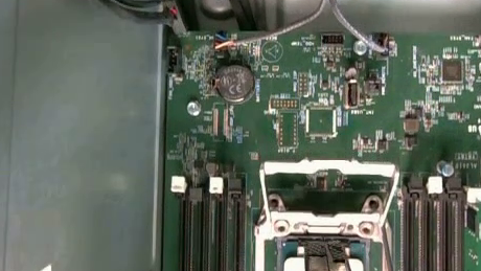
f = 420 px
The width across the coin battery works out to 0.022 metres.
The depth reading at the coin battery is 0.231 metres.
